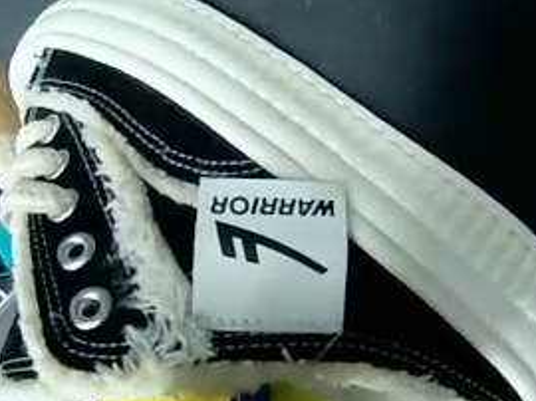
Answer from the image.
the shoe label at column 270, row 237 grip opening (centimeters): 3
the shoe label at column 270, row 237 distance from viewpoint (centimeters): 9
